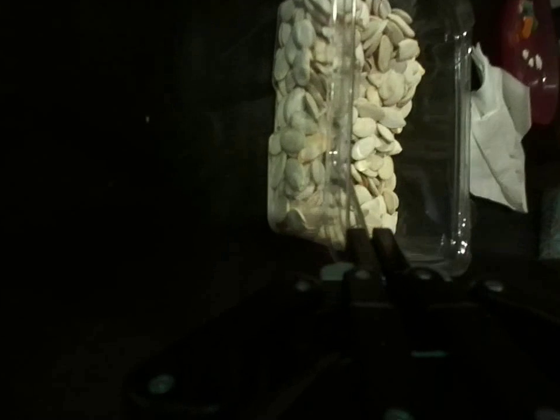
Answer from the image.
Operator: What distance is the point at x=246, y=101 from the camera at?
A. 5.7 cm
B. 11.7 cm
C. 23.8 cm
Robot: C.
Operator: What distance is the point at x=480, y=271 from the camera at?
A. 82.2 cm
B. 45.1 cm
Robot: B.
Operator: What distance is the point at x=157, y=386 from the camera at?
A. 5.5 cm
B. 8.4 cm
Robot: B.
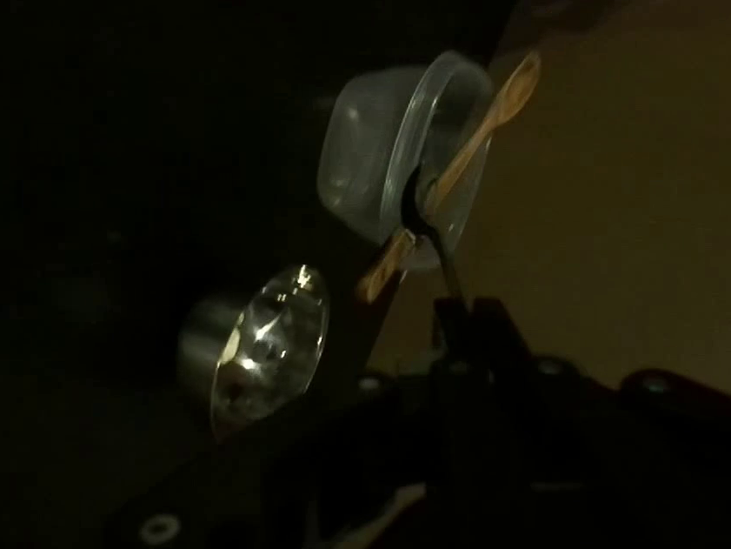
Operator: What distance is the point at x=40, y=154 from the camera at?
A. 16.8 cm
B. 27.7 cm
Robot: B.
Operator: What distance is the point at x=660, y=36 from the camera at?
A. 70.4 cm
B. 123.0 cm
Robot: A.
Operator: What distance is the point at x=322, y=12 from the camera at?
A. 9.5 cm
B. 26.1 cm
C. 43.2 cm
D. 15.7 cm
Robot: C.
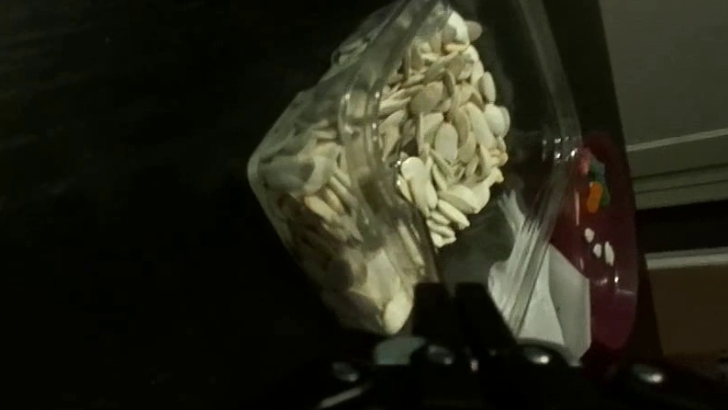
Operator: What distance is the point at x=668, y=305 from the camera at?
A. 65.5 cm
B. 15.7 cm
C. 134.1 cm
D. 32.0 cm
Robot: C.
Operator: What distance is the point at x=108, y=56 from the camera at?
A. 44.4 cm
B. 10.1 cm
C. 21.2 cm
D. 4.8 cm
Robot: C.
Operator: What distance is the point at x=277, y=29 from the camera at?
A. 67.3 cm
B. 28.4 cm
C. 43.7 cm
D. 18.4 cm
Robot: B.
